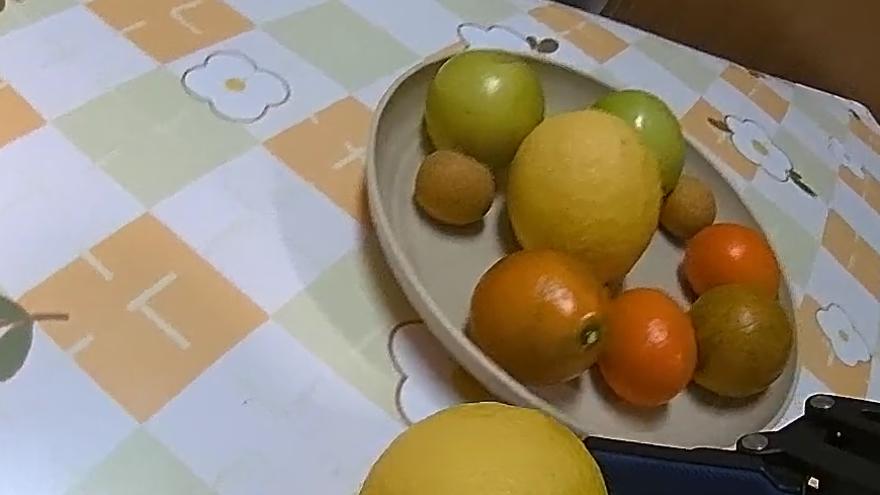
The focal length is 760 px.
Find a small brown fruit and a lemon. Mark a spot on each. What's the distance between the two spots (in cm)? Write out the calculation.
Small brown fruit: at (454, 186), depth ≈ 26.5 cm
Lemon: at (584, 177), depth ≈ 24.7 cm
Gap across the image ≈ 4.4 cm
Depth gap = 26.5 - 24.7 = 1.8 cm
Distance = sqrt(gap across the image^2 + depth gap^2) = sqrt(4.4^2 + 1.8^2) = 4.8 cm
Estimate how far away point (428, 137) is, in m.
0.286
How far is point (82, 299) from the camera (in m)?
0.203
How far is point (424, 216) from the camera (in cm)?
27.6
